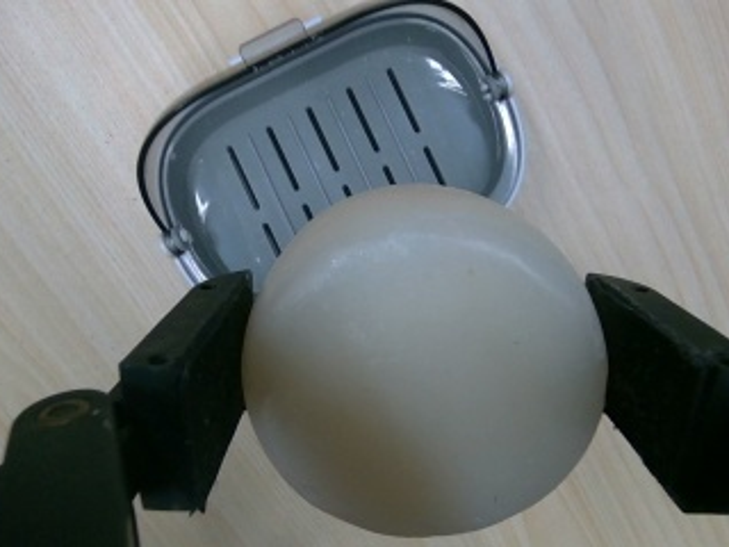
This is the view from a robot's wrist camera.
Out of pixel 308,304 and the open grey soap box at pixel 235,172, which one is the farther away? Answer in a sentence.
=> That's the open grey soap box at pixel 235,172.
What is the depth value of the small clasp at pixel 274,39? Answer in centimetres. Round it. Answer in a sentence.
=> That's 19 cm.
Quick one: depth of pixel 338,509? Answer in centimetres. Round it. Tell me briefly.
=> Around 8 cm.
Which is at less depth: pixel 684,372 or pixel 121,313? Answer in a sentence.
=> It's pixel 684,372.
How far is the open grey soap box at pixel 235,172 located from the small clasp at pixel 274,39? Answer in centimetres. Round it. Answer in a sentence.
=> My estimate is 5 cm.
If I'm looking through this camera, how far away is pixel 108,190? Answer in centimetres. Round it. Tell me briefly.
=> 22 cm from the camera.
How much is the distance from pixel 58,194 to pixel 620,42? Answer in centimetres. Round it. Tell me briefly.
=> Best guess: 26 cm.
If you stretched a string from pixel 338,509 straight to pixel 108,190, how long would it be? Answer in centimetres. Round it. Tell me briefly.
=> Close to 19 cm.
